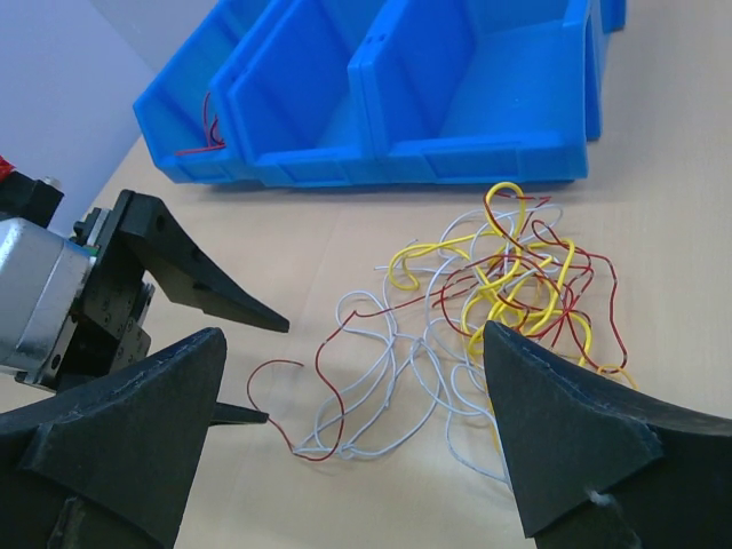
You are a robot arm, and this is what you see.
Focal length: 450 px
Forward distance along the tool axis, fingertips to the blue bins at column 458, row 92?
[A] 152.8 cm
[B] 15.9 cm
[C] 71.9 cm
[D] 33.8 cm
D
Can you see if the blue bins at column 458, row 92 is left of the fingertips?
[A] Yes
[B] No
B
